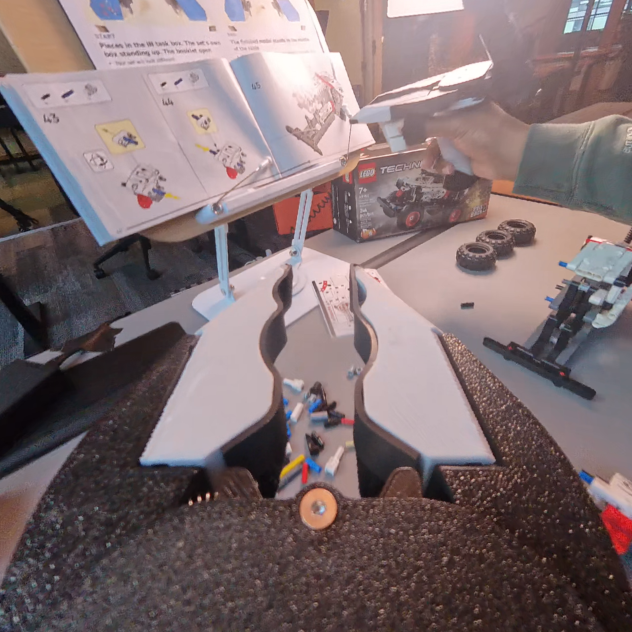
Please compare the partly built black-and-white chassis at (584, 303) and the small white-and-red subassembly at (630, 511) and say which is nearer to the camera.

the small white-and-red subassembly

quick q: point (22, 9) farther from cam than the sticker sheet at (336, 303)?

no

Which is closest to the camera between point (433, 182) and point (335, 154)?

point (335, 154)

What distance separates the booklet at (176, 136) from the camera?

30.0 centimetres

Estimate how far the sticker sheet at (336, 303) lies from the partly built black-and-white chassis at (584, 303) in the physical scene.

27.3 centimetres

